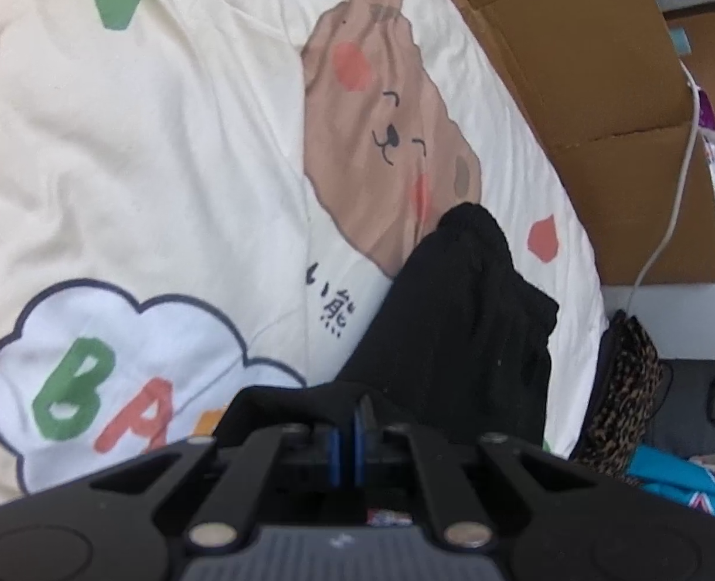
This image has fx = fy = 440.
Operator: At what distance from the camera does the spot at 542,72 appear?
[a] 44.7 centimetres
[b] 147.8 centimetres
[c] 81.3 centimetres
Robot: a
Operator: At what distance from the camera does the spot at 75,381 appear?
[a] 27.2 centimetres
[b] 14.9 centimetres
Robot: b
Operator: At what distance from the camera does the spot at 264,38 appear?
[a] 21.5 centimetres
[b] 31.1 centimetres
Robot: a
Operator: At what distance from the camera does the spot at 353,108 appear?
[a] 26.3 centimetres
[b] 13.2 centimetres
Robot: a
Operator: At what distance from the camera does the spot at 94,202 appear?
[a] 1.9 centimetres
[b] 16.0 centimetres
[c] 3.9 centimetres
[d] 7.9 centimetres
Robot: b
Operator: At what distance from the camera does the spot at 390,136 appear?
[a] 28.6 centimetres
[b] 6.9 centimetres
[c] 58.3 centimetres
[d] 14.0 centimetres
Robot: a
